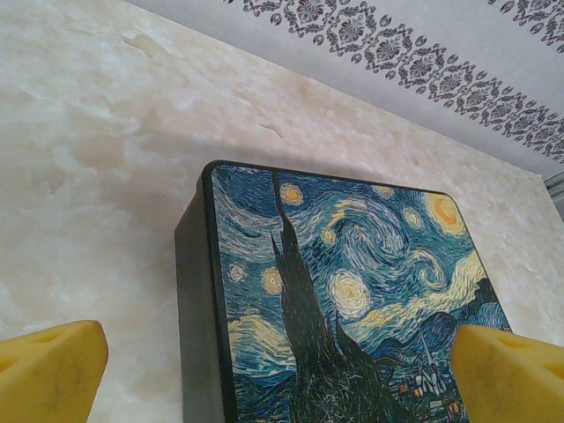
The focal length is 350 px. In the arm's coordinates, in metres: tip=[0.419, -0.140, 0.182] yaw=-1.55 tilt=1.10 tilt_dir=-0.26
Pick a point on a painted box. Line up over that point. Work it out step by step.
Painted box: at (328, 288)
Spot straight below the gripper: (150, 393)
Error right in the image ~ 0.076 m
Error up in the image ~ 0.054 m
Image right, in the arm's axes = (cos(yaw), sin(yaw)) = (cos(-1.55), sin(-1.55)) = (0.021, -1.000)
Image up, in the arm's axes = (-sin(yaw), cos(yaw)) = (1.000, 0.021)
Move = error right * image right + error up * image up = 0.076 * (0.021, -1.000) + 0.054 * (1.000, 0.021) = (0.056, -0.075) m
New position = tip + move = (0.419, -0.140) + (0.056, -0.075) = (0.475, -0.215) m
Distance to move = sqrt(0.056**2 + (-0.075)**2) = 0.094 m
Already lined up (within 0.02 m)? 0.094 >= 0.02, so no
